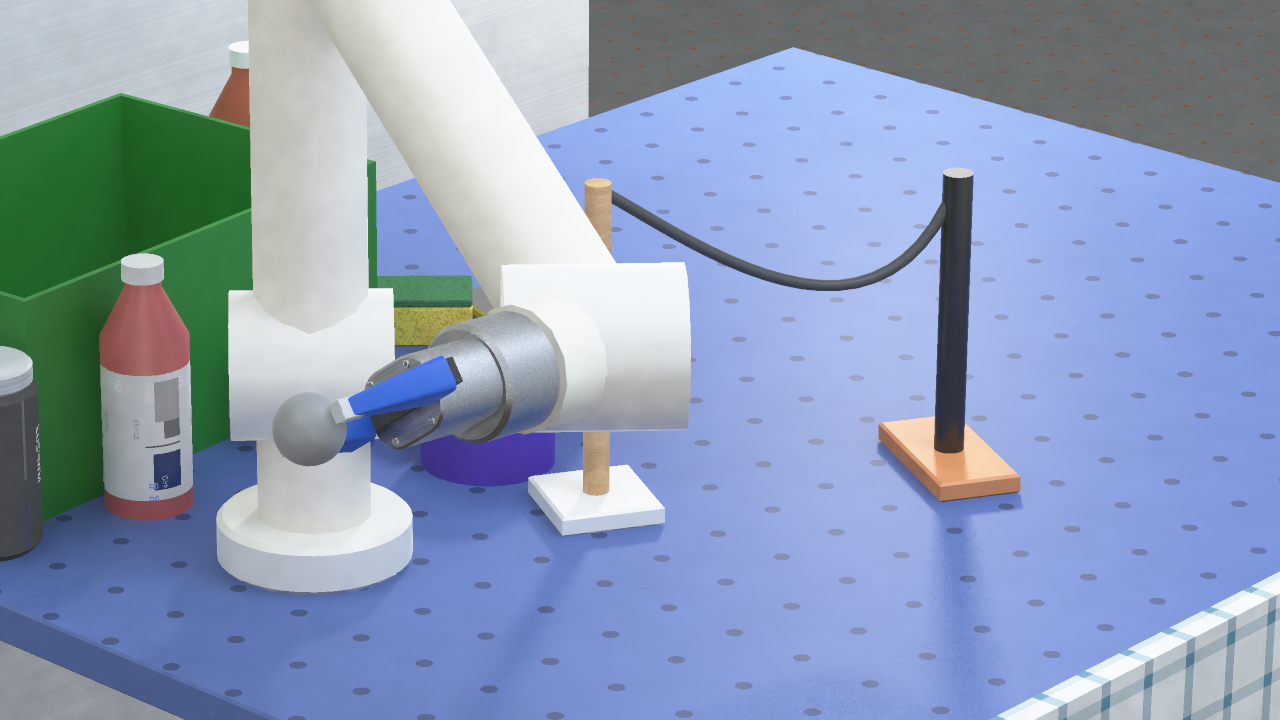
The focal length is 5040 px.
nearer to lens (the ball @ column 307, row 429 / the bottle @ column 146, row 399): The ball.
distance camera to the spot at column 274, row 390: 3.42m.
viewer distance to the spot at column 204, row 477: 3.66m.
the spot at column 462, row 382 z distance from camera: 2.97m.
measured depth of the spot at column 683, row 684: 3.34m.
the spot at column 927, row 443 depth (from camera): 3.69m.
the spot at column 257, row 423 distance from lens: 3.43m.
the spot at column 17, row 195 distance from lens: 3.86m.
